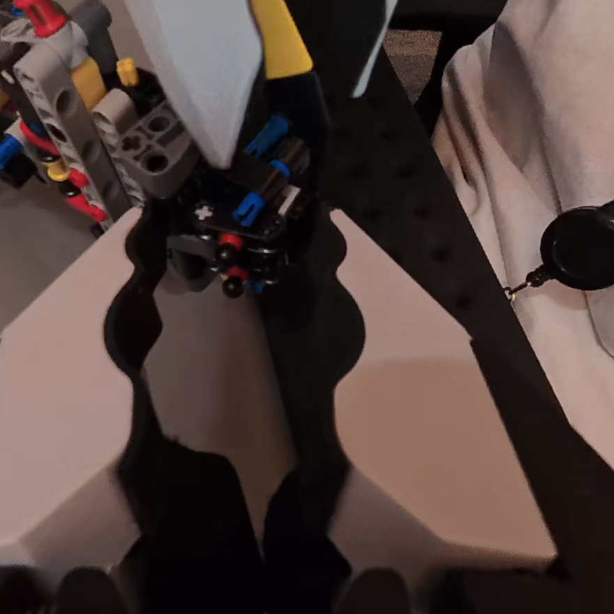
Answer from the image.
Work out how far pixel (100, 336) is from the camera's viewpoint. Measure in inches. 3.6 inches
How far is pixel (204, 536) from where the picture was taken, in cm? 17.6 centimeters
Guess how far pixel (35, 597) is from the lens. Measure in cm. 6.2 centimeters
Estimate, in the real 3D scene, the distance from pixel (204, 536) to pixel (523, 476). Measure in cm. 12.6 centimeters
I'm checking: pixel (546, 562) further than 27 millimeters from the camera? yep
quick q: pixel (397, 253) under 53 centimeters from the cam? yep
